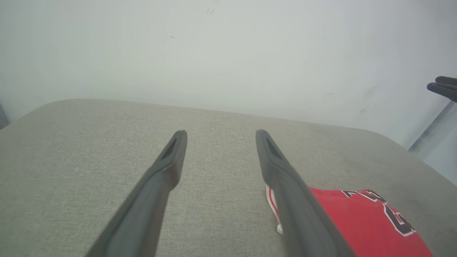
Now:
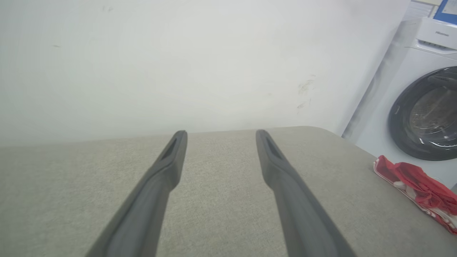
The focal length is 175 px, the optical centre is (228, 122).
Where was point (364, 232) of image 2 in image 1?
[398, 215]
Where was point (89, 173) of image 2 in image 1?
[192, 126]
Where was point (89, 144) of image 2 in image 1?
[188, 110]
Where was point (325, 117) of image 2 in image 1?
[389, 126]
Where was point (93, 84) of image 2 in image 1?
[190, 68]
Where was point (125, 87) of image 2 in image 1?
[211, 74]
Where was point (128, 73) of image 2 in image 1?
[215, 63]
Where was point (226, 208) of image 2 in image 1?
hidden
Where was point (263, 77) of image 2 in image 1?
[327, 77]
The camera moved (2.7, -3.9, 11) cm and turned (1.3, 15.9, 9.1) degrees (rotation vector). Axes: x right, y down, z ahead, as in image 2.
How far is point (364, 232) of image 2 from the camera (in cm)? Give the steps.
Same point in image 1: (398, 215)
Lens distortion: too large to triangulate
Estimated depth ≈ 26.0 cm
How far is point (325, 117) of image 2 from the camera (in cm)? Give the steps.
Same point in image 1: (389, 126)
Lens distortion: too large to triangulate
Estimated depth ≈ 93.2 cm
